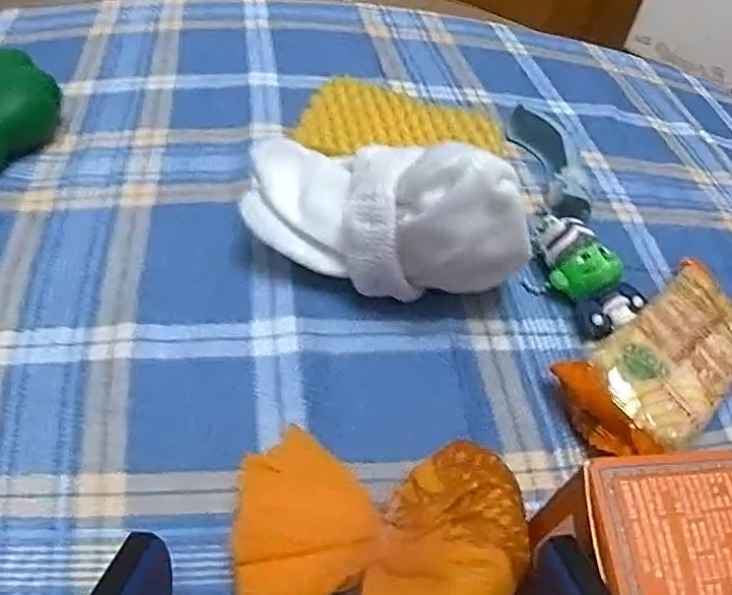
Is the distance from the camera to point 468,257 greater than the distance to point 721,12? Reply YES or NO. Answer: NO.
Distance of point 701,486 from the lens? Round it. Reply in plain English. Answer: Point 701,486 is at a depth of 12 centimeters.
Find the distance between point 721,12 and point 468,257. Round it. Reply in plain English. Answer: Point 721,12 and point 468,257 are 177 centimeters apart.
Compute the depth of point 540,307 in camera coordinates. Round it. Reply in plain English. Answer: The picture puts point 540,307 at a depth of 21 centimeters.
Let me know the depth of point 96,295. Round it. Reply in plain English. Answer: From the viewpoint of this photo, point 96,295 is 18 centimeters away.
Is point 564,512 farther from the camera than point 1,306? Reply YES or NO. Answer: NO.
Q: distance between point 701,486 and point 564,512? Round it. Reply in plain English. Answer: The distance of point 701,486 from point 564,512 is about 3 centimeters.
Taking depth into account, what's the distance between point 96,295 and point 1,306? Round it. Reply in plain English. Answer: The distance from point 96,295 to point 1,306 is 3 centimeters.
